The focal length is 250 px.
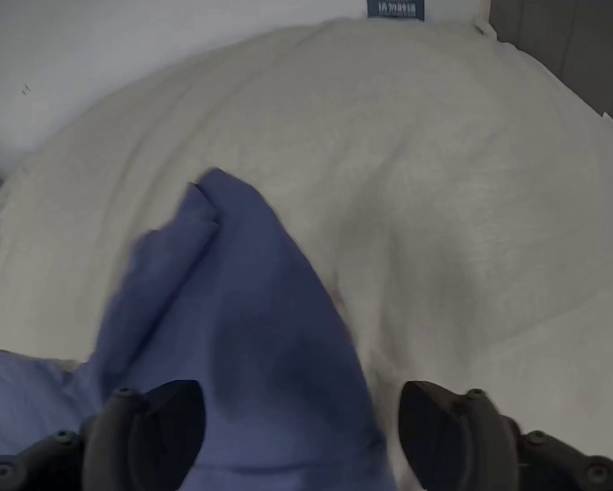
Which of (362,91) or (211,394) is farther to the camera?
(362,91)

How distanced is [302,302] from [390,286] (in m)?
0.064

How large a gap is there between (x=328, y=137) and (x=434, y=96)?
5.50 inches

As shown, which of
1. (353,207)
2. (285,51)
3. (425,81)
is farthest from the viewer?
(285,51)

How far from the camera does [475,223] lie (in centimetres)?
14.1

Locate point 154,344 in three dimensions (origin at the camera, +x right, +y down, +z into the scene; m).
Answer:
(-0.127, 0.079, 0.176)

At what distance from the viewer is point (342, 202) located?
0.164 m

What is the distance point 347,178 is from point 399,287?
8.5 cm

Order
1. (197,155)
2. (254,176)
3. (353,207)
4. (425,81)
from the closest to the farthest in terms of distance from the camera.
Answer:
1. (353,207)
2. (254,176)
3. (197,155)
4. (425,81)

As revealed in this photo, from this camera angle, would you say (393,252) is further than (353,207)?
No

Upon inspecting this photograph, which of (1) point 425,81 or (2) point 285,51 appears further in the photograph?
(2) point 285,51

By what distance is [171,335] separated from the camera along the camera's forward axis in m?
0.178

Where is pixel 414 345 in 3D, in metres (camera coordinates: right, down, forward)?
(0.054, 0.049, 0.113)

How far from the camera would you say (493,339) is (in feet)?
0.350

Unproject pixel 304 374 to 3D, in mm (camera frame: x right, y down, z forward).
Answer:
(-1, 79, 144)

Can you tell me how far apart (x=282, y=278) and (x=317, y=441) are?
10.6 cm

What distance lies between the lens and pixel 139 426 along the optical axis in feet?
0.198

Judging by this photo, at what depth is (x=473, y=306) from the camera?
117mm

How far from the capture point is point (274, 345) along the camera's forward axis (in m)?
0.160

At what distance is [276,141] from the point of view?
0.212 m

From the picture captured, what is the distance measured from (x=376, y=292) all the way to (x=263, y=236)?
0.074 m

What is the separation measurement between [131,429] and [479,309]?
0.552ft

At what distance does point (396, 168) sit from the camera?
0.568 ft
